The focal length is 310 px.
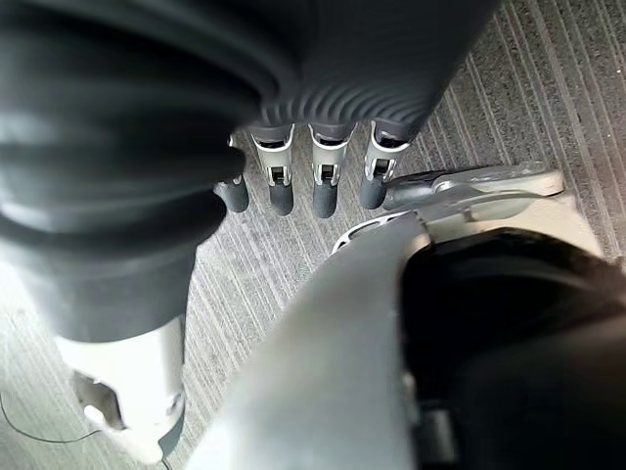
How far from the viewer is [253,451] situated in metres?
0.073

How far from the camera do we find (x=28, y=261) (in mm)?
47

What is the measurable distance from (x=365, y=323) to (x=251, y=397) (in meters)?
0.041

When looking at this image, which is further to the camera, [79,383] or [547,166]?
[547,166]

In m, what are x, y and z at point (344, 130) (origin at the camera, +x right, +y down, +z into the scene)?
(0.021, -0.055, 0.138)

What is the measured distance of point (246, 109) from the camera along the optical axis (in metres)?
0.062

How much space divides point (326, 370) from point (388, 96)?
0.068 meters

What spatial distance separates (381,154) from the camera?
146 millimetres

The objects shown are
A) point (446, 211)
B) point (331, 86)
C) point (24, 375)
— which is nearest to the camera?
point (331, 86)

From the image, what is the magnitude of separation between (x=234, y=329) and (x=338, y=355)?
84.5cm

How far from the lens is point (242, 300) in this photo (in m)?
0.831

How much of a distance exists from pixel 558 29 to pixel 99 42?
0.750 m

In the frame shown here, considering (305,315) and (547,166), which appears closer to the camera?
(305,315)

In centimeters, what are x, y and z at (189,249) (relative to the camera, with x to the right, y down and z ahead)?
(-2.2, -0.1, 6.2)

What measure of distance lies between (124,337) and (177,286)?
0.53 inches

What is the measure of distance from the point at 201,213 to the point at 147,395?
0.043 metres

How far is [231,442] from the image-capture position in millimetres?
78

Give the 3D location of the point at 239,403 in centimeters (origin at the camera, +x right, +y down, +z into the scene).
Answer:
(-1.7, 4.2, 8.7)

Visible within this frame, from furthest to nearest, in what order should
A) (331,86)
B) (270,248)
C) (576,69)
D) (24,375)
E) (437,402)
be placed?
1. (24,375)
2. (270,248)
3. (576,69)
4. (331,86)
5. (437,402)

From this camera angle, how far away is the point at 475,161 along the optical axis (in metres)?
0.594

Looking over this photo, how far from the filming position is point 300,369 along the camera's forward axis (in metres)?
0.067

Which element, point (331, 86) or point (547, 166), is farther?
point (547, 166)

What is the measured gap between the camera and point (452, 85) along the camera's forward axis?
1.893ft
